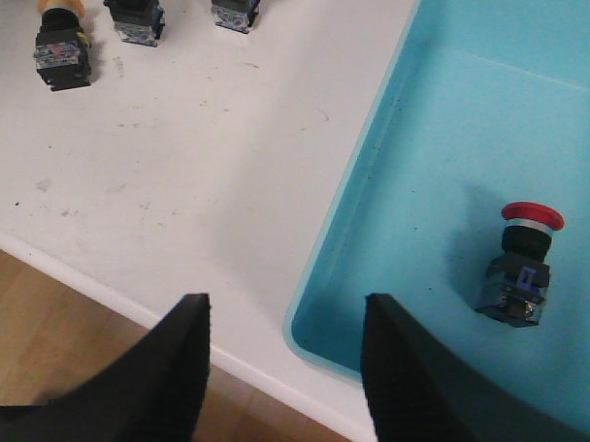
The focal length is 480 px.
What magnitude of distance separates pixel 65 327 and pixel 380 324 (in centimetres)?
117.4

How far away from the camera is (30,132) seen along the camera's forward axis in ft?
1.287

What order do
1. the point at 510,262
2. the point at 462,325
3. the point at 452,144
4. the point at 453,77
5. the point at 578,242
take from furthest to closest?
1. the point at 453,77
2. the point at 452,144
3. the point at 578,242
4. the point at 462,325
5. the point at 510,262

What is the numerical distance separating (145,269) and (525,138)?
12.38 inches

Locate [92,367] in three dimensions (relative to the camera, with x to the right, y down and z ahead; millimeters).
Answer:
(-454, 329, 1077)

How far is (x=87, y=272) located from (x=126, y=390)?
0.302m

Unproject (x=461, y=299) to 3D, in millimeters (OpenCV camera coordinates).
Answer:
(115, 54, 334)

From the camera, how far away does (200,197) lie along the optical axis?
372 mm

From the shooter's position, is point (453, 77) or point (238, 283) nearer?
point (238, 283)

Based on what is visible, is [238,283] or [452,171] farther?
[452,171]

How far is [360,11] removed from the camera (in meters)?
0.452

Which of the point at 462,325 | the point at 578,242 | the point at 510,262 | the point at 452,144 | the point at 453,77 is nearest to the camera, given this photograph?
the point at 510,262

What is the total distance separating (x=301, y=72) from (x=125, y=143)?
163mm

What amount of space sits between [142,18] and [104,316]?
0.879 metres

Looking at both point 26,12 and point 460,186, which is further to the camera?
point 26,12

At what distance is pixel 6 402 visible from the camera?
104.5 cm

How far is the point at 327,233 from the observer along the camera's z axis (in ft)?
0.826

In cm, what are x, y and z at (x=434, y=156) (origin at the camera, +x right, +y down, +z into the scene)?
(11.0, -5.1, 38.0)

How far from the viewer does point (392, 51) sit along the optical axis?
0.434 m

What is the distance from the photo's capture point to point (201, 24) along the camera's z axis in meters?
0.440

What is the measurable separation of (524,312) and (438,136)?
0.510ft

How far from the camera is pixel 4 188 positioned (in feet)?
1.221

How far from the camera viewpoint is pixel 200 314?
0.333 ft
